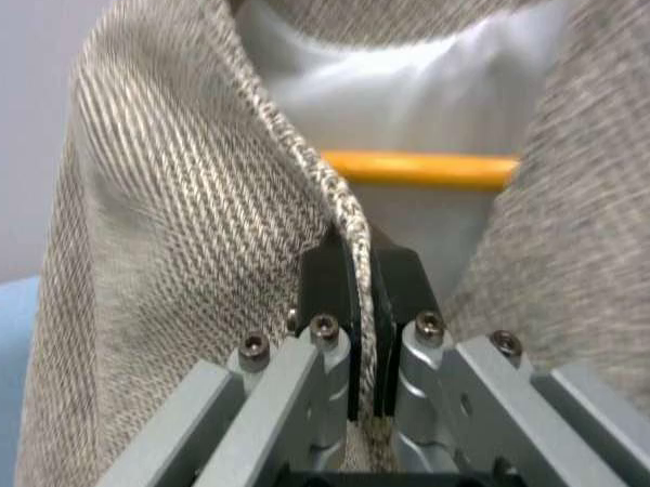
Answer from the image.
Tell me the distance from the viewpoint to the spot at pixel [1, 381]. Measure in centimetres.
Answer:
About 40.0 centimetres.
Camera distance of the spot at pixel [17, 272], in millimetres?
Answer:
About 485 millimetres.
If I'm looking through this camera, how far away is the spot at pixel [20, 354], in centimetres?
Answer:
About 41.3 centimetres.
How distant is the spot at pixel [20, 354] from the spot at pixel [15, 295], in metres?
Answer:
About 0.067 metres.
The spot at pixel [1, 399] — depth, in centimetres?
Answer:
About 39.9 centimetres.
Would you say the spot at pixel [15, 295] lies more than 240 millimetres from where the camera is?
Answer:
Yes.
